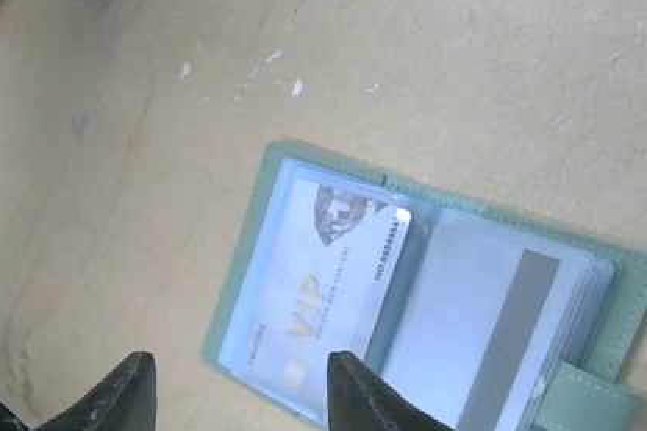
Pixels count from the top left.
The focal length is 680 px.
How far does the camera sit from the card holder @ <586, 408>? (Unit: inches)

8.0 in

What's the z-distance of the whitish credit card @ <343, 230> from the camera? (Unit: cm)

26.4 cm

